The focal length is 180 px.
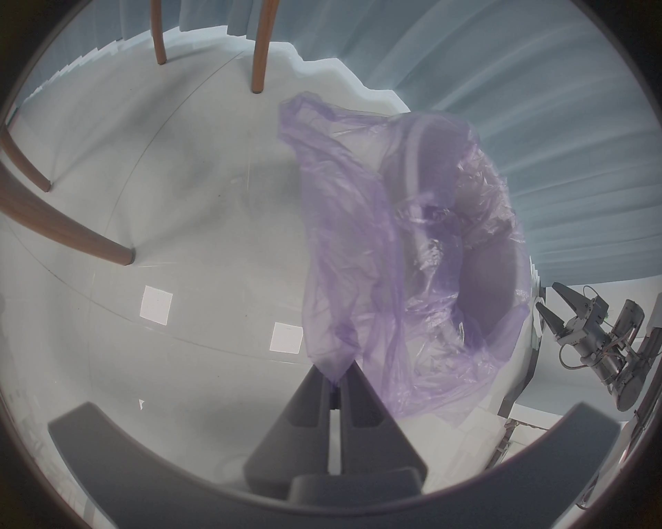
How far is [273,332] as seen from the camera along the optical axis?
0.910 feet

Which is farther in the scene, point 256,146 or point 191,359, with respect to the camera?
point 256,146

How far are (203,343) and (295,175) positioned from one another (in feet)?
1.092

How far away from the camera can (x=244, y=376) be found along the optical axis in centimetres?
24.8

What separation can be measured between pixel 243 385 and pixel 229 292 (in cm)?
16.0

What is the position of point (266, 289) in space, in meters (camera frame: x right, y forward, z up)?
(-0.106, 0.279, -0.040)

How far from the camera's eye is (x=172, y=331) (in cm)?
21.2

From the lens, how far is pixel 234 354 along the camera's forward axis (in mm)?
247

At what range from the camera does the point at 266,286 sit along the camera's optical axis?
0.919 ft

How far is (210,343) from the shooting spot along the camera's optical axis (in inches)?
9.23

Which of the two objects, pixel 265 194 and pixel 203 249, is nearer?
pixel 203 249

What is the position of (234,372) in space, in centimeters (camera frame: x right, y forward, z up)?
(-15.9, 24.3, -17.7)

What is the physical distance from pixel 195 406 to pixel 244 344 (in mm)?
153

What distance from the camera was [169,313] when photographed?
0.213 metres

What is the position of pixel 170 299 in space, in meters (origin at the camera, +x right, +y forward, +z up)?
(-0.249, 0.216, -0.054)

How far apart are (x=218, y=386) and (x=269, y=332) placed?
0.430 feet

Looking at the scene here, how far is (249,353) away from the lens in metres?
0.257

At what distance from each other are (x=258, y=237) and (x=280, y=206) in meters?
0.067

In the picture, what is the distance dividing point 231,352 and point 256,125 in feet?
1.391

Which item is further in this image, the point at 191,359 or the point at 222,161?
the point at 222,161

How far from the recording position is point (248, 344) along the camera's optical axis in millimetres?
259
